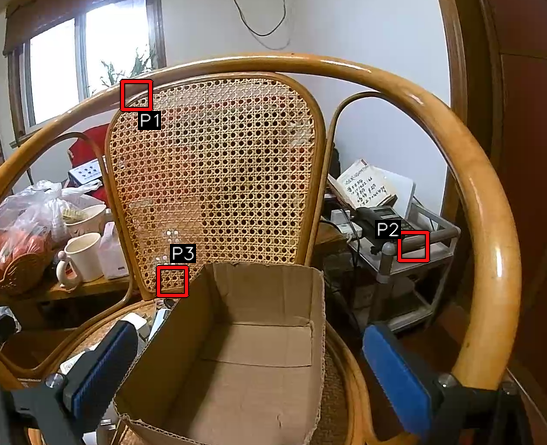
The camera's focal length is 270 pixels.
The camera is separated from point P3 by forty-six centimetres.
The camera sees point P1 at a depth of thirty-nine centimetres.
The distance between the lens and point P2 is sixty-two centimetres.
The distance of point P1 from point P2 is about seventy-one centimetres.
